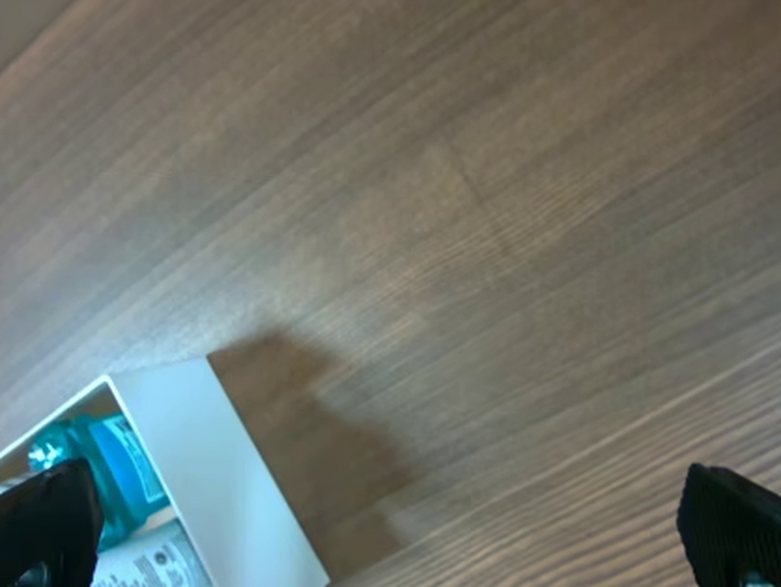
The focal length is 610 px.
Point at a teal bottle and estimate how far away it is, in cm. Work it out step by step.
Pixel: (88, 438)
Edges: (59, 421), (144, 522)
Apparent span = sqrt((144 - 59)^2 + (522 - 421)^2) = 132 px
Actual span: about 7.7 cm
Distance from the camera = focal length * actual span / apparent span = 610 * 7.7 / 132 = 35.6 cm
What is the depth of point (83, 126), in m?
0.50
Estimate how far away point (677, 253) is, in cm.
37.0
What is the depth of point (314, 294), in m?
0.43
